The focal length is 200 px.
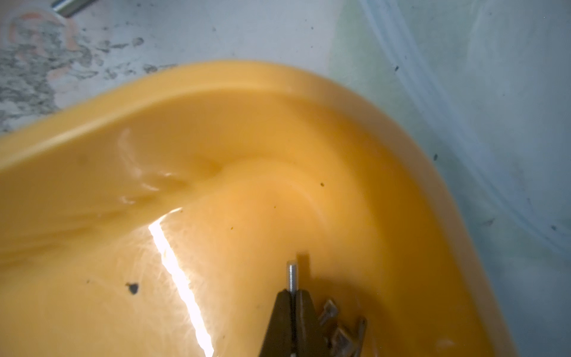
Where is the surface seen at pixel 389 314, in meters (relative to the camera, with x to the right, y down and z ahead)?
(0.054, 0.065, 0.107)

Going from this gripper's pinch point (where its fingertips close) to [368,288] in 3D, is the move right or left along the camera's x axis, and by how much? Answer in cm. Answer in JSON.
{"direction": "right", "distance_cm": 4.2}

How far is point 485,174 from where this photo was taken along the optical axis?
114 mm

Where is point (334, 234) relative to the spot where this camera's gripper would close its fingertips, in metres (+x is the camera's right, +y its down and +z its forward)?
(0.024, -0.026, 0.009)

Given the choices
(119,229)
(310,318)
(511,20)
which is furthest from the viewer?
(511,20)

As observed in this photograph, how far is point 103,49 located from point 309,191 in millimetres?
126

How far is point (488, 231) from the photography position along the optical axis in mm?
114

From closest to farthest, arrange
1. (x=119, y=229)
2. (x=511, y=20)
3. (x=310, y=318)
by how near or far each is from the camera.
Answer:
1. (x=310, y=318)
2. (x=119, y=229)
3. (x=511, y=20)

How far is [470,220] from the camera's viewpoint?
11.4 cm

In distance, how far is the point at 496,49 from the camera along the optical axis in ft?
0.379

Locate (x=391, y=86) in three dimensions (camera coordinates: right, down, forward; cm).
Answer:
(5.8, -5.1, 11.2)

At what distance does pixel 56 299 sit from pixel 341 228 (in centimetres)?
14.2

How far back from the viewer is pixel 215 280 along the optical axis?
0.100 meters

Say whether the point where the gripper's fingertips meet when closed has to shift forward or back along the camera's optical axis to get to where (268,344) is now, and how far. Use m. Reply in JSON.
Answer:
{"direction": "back", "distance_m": 0.032}

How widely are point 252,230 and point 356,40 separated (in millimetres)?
112

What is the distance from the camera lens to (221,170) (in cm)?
9.9

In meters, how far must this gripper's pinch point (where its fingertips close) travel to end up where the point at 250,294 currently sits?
0.021

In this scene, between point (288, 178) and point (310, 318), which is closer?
point (310, 318)

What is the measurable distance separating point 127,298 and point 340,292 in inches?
4.12

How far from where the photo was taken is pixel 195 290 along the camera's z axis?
0.100 meters

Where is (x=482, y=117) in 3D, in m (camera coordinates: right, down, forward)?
(0.112, -0.036, 0.115)

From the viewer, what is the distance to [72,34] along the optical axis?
102mm

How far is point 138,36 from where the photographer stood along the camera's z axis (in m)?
0.104

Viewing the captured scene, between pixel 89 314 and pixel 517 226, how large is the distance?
232 mm

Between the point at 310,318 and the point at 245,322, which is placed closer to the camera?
the point at 310,318

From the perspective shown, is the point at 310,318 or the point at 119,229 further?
the point at 119,229

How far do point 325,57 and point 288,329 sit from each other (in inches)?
4.73
